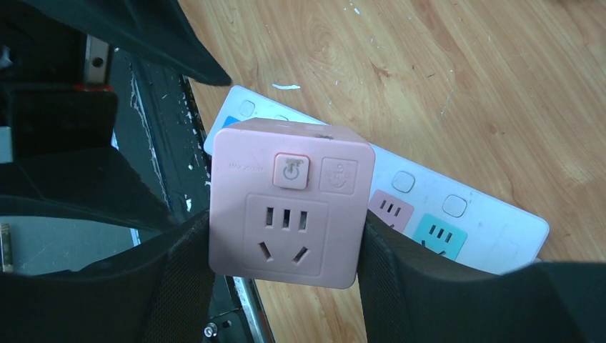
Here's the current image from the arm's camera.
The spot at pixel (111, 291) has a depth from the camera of 6cm.
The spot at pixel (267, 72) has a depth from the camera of 34cm.
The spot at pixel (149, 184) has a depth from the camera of 38cm.
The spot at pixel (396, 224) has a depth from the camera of 25cm.
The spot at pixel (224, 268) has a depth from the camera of 12cm.
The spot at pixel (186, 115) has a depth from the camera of 38cm.
